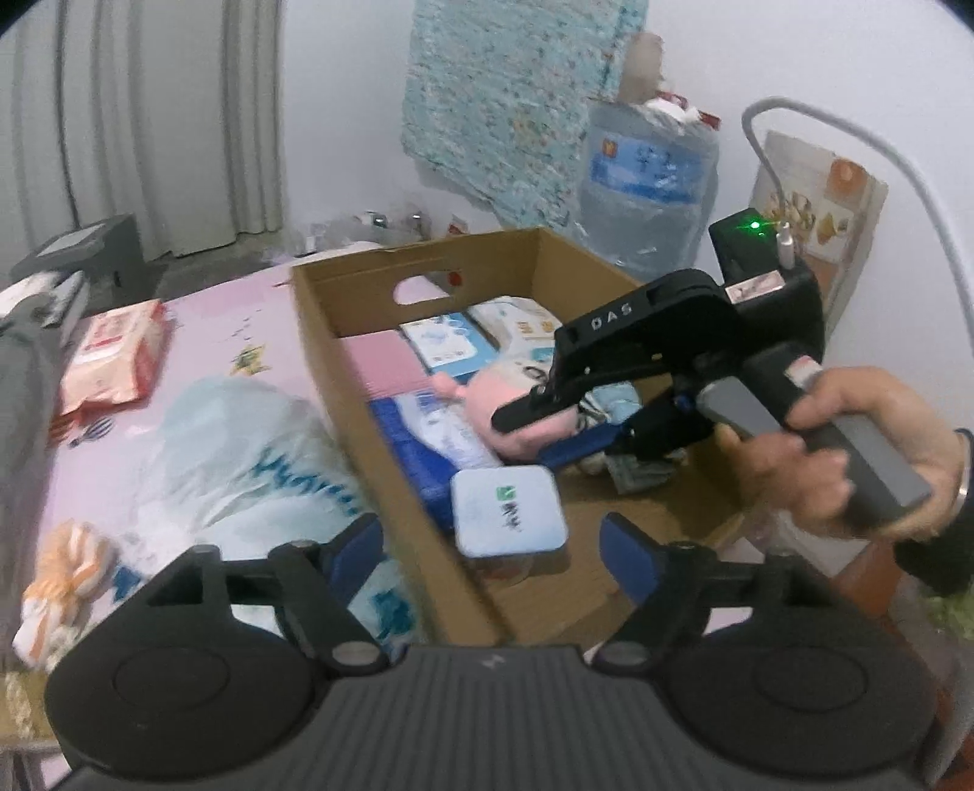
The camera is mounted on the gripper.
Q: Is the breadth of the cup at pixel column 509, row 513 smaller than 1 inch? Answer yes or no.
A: no
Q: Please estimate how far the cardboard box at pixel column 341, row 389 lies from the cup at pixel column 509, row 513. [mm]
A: About 120 millimeters, straight-line.
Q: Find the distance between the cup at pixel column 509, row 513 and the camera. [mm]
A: I'd say 259 millimeters.
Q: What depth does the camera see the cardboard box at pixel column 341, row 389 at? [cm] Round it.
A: Roughly 25 centimeters from the viewpoint.
